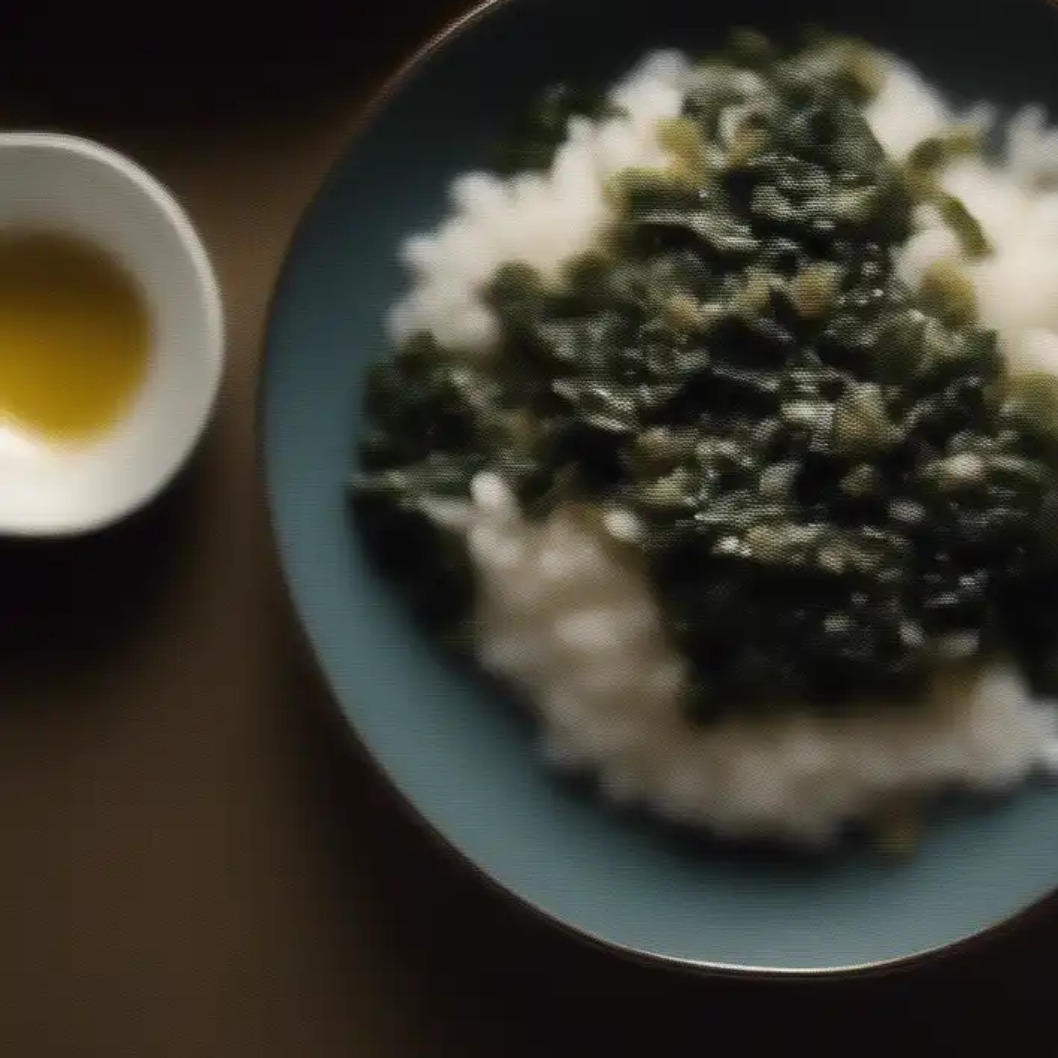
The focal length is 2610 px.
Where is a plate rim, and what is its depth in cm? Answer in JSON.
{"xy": [356, 731], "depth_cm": 62.4}
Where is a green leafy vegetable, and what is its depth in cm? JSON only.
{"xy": [765, 408], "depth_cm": 60.7}
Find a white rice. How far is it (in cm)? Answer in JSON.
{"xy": [611, 604], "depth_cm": 61.3}
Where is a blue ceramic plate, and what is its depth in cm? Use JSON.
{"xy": [475, 729], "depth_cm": 63.8}
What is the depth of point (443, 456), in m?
0.632
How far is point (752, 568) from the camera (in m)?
0.599
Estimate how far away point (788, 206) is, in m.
0.613
